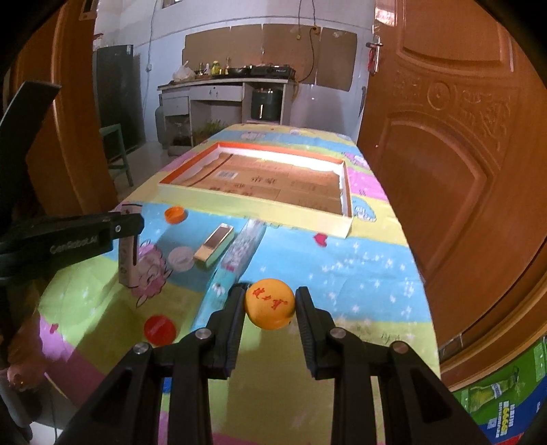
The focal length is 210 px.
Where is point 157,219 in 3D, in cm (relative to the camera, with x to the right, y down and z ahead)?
(-17.1, -3.0, 28.1)

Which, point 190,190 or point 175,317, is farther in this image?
point 190,190

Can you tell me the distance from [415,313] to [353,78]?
6.887 feet

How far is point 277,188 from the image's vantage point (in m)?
0.351

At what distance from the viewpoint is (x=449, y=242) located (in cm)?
40.4

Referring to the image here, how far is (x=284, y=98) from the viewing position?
4.406 feet

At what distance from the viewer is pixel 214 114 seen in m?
1.757

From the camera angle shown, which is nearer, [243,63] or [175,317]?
[175,317]

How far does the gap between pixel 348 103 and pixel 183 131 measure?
1.625m

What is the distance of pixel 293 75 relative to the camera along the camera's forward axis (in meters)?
1.294

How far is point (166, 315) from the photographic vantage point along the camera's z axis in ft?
0.583

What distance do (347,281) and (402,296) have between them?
0.244ft

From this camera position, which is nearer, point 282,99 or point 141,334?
point 141,334

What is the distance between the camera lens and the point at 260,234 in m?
0.256

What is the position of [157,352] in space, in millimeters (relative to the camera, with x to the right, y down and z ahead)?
(-44, 43, 63)

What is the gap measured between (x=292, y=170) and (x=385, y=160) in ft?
1.572

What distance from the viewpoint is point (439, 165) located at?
411 mm
